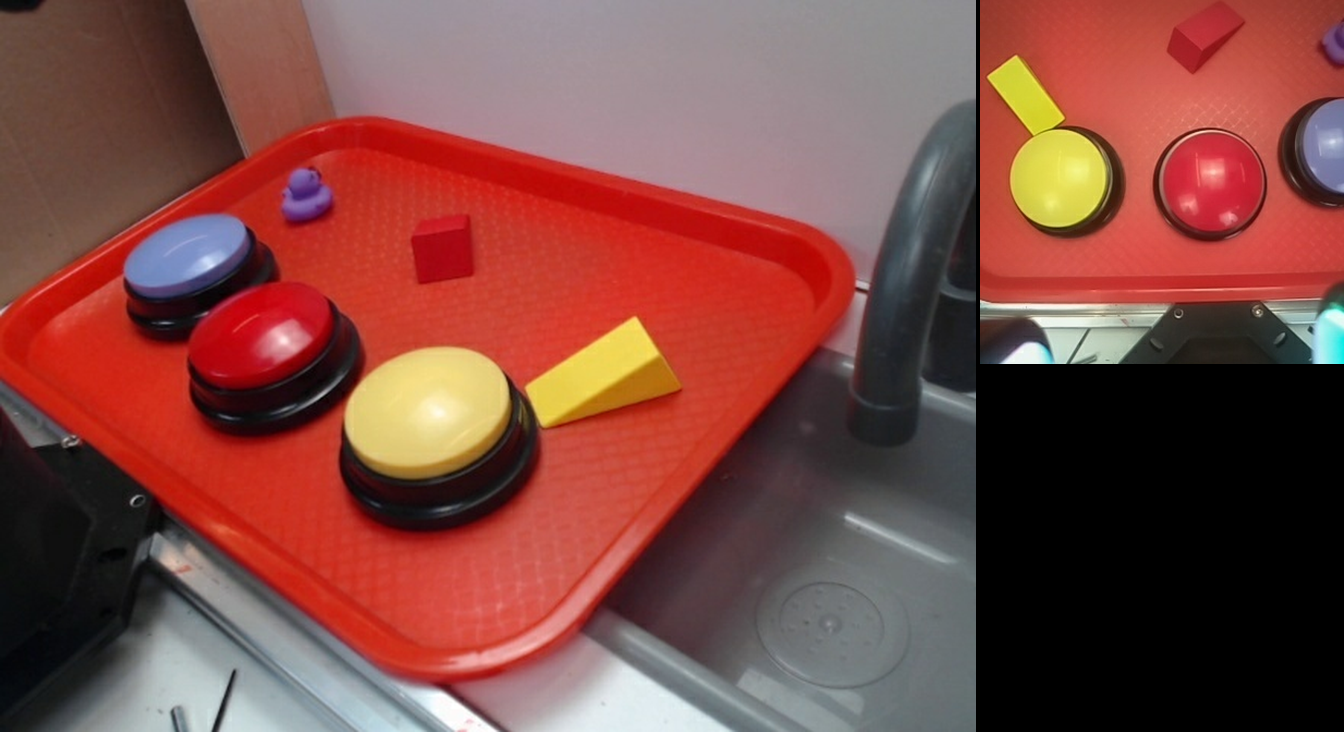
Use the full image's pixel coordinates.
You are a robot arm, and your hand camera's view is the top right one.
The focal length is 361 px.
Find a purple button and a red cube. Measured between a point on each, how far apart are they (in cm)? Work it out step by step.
Purple button: pixel (1337, 149), depth ≈ 25.5 cm
Red cube: pixel (1205, 35), depth ≈ 27.8 cm
Difference in the image plane ≈ 13.3 cm
Depth difference = 27.8 − 25.5 = 2.3 cm
Straight-line distance = √(difference in the image plane² + depth difference²) = √(13.3² + 2.3²) = 13.5 cm
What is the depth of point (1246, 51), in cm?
29.6
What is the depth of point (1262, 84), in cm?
29.5
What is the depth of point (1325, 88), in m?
0.30
